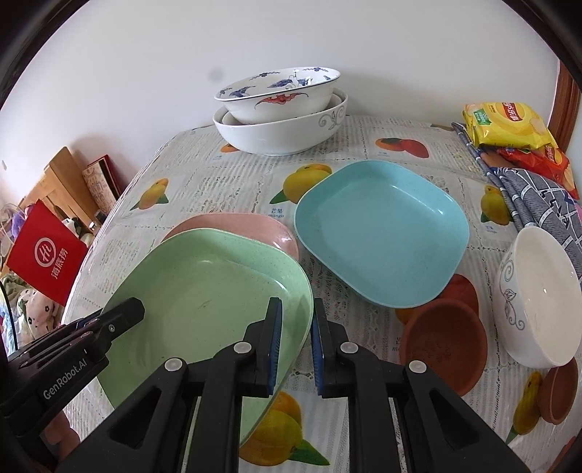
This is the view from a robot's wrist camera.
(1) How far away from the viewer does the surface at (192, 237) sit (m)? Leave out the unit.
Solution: 0.162
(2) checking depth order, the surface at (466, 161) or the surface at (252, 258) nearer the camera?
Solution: surface at (252, 258)
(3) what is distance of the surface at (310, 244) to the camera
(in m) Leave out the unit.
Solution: 0.186
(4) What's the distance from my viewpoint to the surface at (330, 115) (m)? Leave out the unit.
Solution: 0.228
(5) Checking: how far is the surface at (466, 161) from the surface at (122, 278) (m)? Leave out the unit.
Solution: 0.508
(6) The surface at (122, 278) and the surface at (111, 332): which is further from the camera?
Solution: surface at (122, 278)
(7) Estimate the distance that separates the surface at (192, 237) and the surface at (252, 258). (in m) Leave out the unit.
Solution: 0.054
